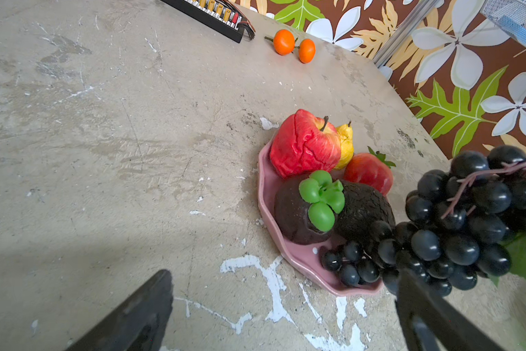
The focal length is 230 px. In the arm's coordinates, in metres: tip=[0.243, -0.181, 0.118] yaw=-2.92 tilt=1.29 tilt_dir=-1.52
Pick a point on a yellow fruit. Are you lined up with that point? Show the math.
Yellow fruit: at (346, 130)
Spot straight below the gripper: (209, 330)
Offset right in the image ≈ 0.104 m
Offset up in the image ≈ 0.181 m
Image right, in the arm's axes = (cos(yaw), sin(yaw)) = (cos(-2.92), sin(-2.92)) = (-0.976, -0.220)
Image up, in the arm's axes = (-sin(yaw), cos(yaw)) = (0.220, -0.976)
Move = offset right × image right + offset up × image up = 0.104 × (-0.976, -0.220) + 0.181 × (0.220, -0.976) = (-0.062, -0.200) m
New position = tip + move = (0.243, -0.181) + (-0.062, -0.200) = (0.181, -0.381) m
Length of the move = √((-0.062)² + (-0.200)²) = 0.209 m
Lined up (within 0.02 m)? 0.209 ≥ 0.02, so no
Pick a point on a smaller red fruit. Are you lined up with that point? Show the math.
Smaller red fruit: at (367, 169)
Spot straight below the gripper: (209, 330)
Offset right in the image ≈ 0.146 m
Offset up in the image ≈ 0.156 m
Image right, in the arm's axes = (cos(yaw), sin(yaw)) = (cos(-2.92), sin(-2.92)) = (-0.976, -0.220)
Image up, in the arm's axes = (-sin(yaw), cos(yaw)) = (0.220, -0.976)
Move = offset right × image right + offset up × image up = 0.146 × (-0.976, -0.220) + 0.156 × (0.220, -0.976) = (-0.108, -0.184) m
New position = tip + move = (0.243, -0.181) + (-0.108, -0.184) = (0.135, -0.365) m
Length of the move = √((-0.108)² + (-0.184)²) = 0.213 m
Lined up (within 0.02 m)? 0.213 ≥ 0.02, so no
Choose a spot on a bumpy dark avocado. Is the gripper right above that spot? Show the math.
Bumpy dark avocado: at (367, 208)
Spot straight below the gripper: (209, 330)
Offset right in the image ≈ 0.118 m
Offset up in the image ≈ 0.092 m
Image right, in the arm's axes = (cos(yaw), sin(yaw)) = (cos(-2.92), sin(-2.92)) = (-0.976, -0.220)
Image up, in the arm's axes = (-sin(yaw), cos(yaw)) = (0.220, -0.976)
Move = offset right × image right + offset up × image up = 0.118 × (-0.976, -0.220) + 0.092 × (0.220, -0.976) = (-0.095, -0.116) m
New position = tip + move = (0.243, -0.181) + (-0.095, -0.116) = (0.148, -0.297) m
Length of the move = √((-0.095)² + (-0.116)²) = 0.150 m
Lined up (within 0.02 m)? 0.150 ≥ 0.02, so no
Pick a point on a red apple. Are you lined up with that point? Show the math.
Red apple: at (305, 149)
Spot straight below the gripper: (209, 330)
Offset right in the image ≈ 0.045 m
Offset up in the image ≈ 0.129 m
Image right, in the arm's axes = (cos(yaw), sin(yaw)) = (cos(-2.92), sin(-2.92)) = (-0.976, -0.220)
Image up, in the arm's axes = (-sin(yaw), cos(yaw)) = (0.220, -0.976)
Move = offset right × image right + offset up × image up = 0.045 × (-0.976, -0.220) + 0.129 × (0.220, -0.976) = (-0.016, -0.136) m
New position = tip + move = (0.243, -0.181) + (-0.016, -0.136) = (0.227, -0.317) m
Length of the move = √((-0.016)² + (-0.136)²) = 0.137 m
Lined up (within 0.02 m)? 0.137 ≥ 0.02, so no
